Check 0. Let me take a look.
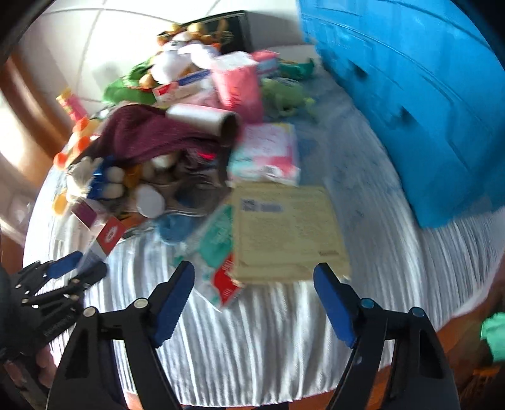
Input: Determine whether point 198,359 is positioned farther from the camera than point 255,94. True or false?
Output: False
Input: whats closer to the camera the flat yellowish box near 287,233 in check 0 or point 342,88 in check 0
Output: flat yellowish box near 287,233 in check 0
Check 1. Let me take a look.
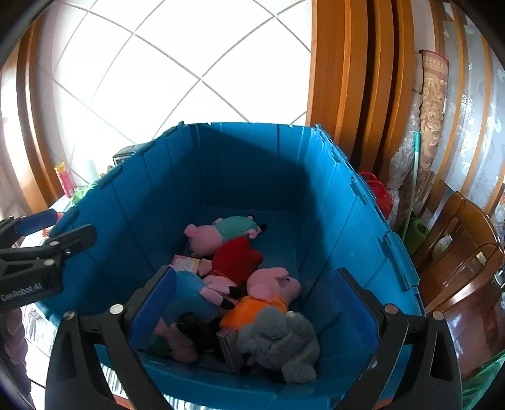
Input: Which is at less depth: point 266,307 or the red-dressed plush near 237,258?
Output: point 266,307
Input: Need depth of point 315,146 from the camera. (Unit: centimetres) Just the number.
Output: 45.3
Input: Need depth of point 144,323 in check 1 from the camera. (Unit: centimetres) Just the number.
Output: 6.7
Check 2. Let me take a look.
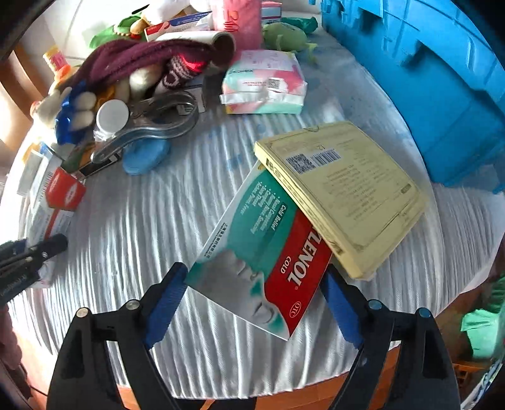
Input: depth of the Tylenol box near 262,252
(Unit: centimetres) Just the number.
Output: 10.5
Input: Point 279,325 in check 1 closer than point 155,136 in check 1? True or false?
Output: True
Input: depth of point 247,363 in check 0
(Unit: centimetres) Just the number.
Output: 14.2
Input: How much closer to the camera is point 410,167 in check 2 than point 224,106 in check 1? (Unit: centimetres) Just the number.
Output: 56.9
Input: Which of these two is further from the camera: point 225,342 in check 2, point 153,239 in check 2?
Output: point 153,239 in check 2
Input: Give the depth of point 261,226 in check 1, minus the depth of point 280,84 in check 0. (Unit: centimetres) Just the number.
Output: 32.7
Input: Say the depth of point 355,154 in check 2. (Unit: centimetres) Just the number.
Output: 12.7
